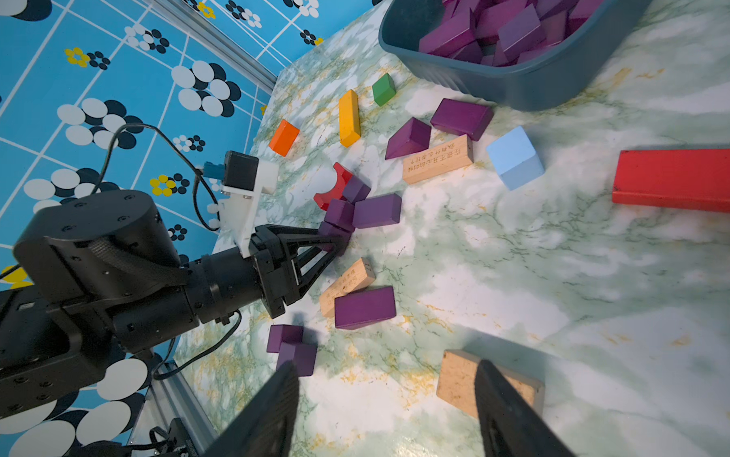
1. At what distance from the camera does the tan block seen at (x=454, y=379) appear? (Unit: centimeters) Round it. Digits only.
18
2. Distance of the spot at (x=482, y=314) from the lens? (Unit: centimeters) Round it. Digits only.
21
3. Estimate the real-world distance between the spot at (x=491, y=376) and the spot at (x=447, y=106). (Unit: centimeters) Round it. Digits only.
26
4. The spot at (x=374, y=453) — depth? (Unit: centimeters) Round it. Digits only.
23
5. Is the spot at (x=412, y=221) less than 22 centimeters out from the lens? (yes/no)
no
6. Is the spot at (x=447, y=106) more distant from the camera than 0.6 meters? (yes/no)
no
